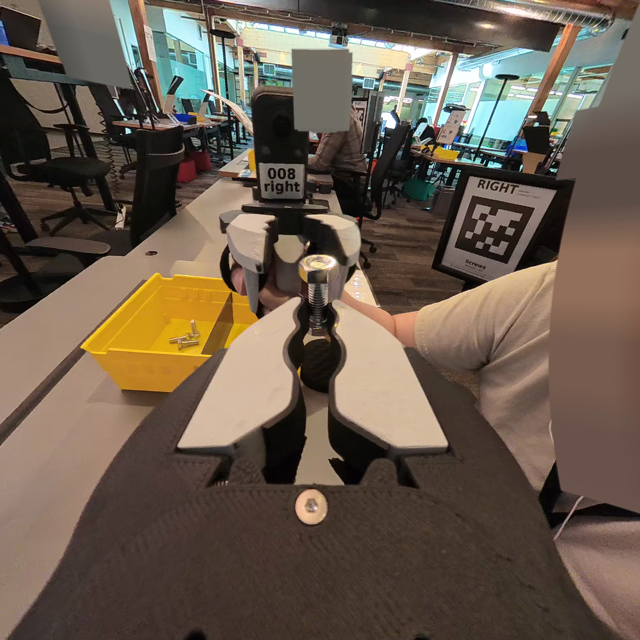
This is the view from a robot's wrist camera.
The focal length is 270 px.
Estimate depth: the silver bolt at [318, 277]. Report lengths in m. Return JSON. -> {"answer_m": 0.116}
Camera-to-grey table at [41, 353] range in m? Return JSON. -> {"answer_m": 0.467}
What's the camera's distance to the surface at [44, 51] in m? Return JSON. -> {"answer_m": 1.848}
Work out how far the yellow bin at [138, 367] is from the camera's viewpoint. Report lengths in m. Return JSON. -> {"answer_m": 0.383}
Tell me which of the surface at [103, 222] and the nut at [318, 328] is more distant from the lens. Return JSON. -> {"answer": "surface at [103, 222]"}
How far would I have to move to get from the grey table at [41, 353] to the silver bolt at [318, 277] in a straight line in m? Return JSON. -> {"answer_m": 0.601}
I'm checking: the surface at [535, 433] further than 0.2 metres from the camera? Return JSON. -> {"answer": true}
